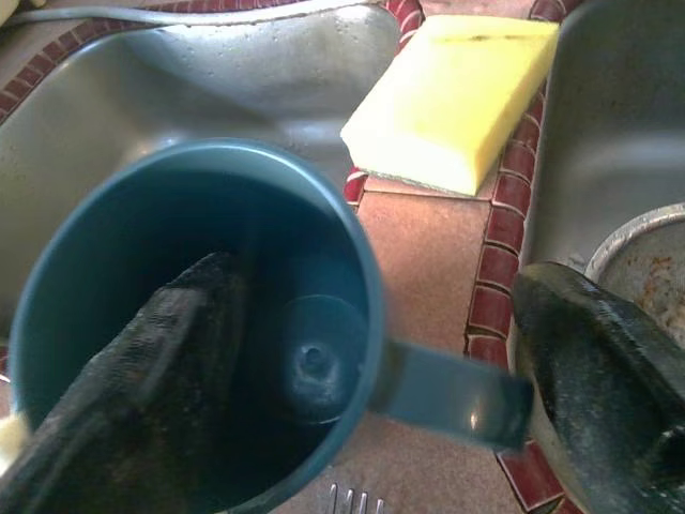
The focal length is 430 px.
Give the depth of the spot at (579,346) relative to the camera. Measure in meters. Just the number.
0.073

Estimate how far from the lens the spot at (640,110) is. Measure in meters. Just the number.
0.325

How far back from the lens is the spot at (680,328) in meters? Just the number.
0.284

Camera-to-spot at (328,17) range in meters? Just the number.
0.348

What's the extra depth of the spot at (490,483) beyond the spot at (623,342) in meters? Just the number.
0.078

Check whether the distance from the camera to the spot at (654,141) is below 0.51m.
yes

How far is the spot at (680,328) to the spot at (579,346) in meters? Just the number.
0.280

